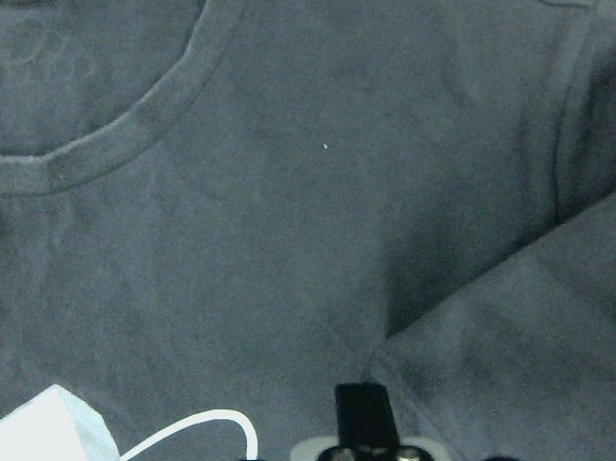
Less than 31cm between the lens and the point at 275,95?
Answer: Yes.
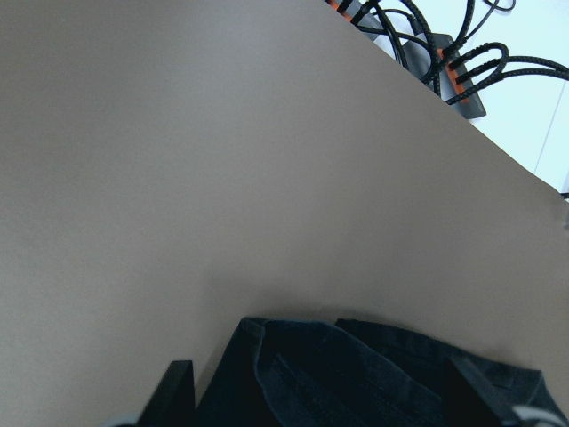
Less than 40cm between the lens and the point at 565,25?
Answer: No.
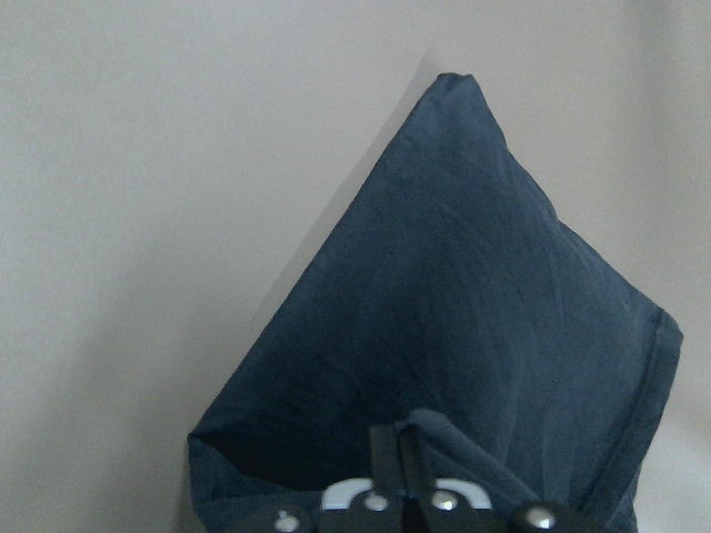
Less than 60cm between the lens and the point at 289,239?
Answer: Yes.
